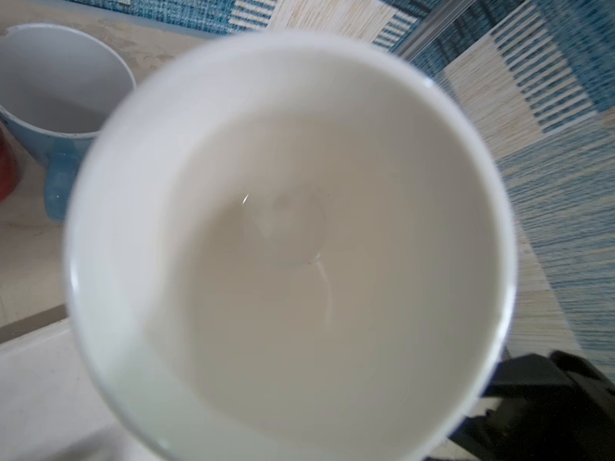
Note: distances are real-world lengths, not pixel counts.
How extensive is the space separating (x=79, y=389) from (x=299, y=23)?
1.834 ft

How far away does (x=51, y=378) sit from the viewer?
6.86 inches

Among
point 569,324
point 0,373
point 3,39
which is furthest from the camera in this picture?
point 569,324

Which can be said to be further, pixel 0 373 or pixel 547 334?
pixel 547 334

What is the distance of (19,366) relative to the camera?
0.165 metres

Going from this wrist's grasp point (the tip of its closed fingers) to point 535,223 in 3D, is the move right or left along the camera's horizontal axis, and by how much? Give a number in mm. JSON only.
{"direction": "right", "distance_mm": 429}

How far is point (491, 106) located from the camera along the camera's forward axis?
549 millimetres

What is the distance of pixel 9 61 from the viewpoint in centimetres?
13.9

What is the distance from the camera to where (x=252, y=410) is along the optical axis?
68 millimetres

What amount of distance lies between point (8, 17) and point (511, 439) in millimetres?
518

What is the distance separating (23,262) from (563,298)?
771mm

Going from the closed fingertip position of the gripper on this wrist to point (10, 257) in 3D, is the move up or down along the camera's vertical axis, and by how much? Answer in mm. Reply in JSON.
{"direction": "up", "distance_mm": 27}

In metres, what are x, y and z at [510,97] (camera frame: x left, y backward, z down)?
(-0.372, -0.526, -0.232)

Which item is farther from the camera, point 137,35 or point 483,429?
point 137,35

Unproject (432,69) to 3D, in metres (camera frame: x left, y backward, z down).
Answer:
(-0.275, -0.609, -0.338)

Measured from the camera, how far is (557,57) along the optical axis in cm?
47.6

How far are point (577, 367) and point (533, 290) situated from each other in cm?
48.9

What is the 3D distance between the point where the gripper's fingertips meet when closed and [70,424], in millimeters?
203

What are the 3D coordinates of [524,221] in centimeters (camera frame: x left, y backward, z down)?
(-40.6, -54.7, -1.8)

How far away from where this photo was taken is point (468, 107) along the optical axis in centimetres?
57.6

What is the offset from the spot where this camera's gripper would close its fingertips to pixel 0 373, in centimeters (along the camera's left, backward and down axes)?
(20.5, -6.4, 4.8)

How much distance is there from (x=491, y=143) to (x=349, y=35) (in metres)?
0.349

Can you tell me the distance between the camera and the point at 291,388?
7.4cm

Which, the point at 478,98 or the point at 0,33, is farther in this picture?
the point at 478,98

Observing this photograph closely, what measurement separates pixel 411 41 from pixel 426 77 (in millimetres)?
82

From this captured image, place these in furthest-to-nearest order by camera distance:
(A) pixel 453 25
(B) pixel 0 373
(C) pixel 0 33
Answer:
1. (A) pixel 453 25
2. (C) pixel 0 33
3. (B) pixel 0 373

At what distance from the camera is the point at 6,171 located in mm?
169
